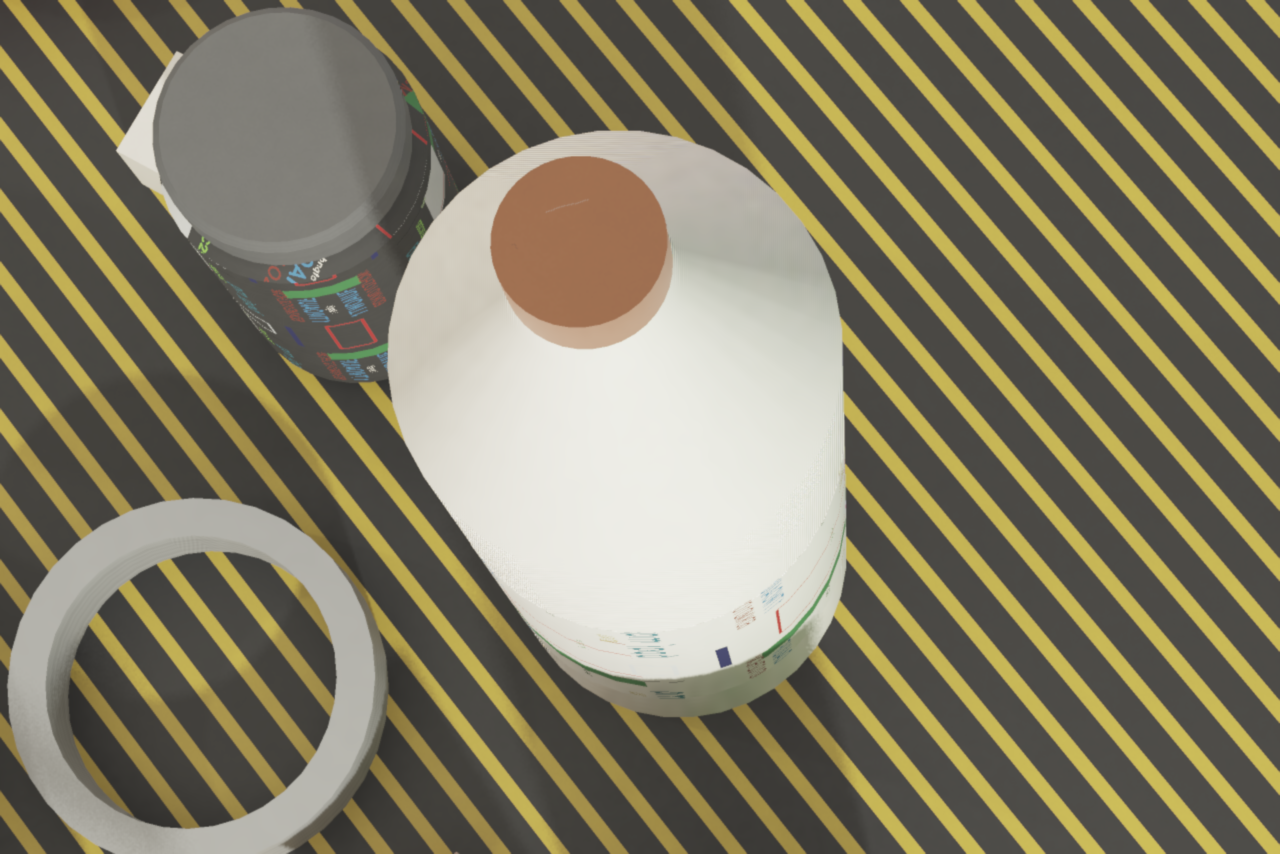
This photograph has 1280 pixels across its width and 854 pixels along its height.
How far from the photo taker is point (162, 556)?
0.835 meters

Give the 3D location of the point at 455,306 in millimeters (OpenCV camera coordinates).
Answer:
(-34, -22, 575)

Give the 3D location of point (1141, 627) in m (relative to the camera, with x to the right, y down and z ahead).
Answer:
(0.131, 0.052, 0.819)

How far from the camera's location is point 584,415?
56.0 centimetres

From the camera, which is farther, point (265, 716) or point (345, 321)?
point (265, 716)

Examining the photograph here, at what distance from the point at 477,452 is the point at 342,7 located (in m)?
0.316

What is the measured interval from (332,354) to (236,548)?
0.203 feet

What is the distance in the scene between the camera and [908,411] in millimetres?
835

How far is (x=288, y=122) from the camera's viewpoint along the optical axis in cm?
72.5

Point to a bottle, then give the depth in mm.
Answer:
[634,413], 560 mm

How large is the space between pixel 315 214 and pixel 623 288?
20.8 cm

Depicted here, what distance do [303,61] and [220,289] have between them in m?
0.141

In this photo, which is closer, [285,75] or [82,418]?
[285,75]

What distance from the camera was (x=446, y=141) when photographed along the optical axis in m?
0.859

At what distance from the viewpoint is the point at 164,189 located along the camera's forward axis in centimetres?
74.4

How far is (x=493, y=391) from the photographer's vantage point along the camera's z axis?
1.862ft

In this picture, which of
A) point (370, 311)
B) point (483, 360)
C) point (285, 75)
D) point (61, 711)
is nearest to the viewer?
point (483, 360)

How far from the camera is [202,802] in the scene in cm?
82.6
